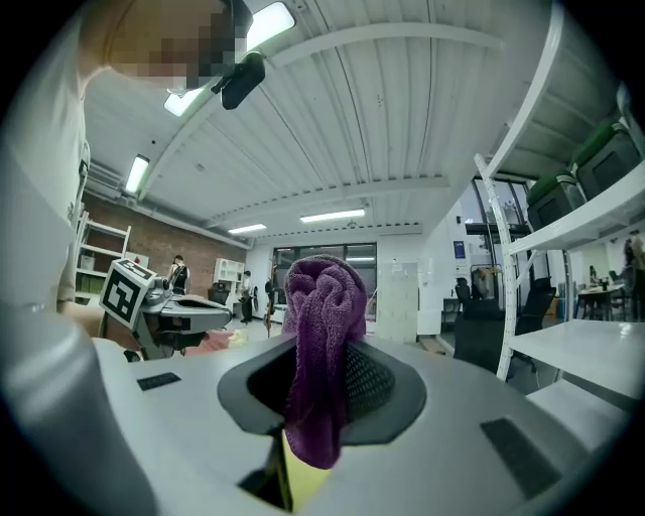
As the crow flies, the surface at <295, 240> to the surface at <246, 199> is 7 ft.
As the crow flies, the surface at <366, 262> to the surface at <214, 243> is 15 ft.
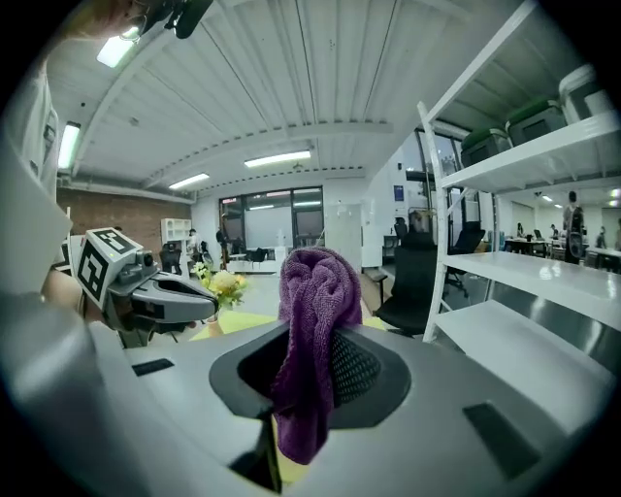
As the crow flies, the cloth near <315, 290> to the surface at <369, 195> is 14 ft.
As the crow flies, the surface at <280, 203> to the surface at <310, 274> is 15 ft.
